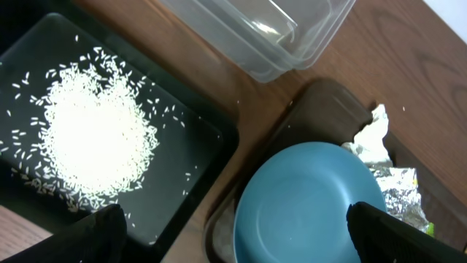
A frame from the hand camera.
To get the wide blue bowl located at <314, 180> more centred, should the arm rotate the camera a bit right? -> yes
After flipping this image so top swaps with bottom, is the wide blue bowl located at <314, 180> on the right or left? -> right
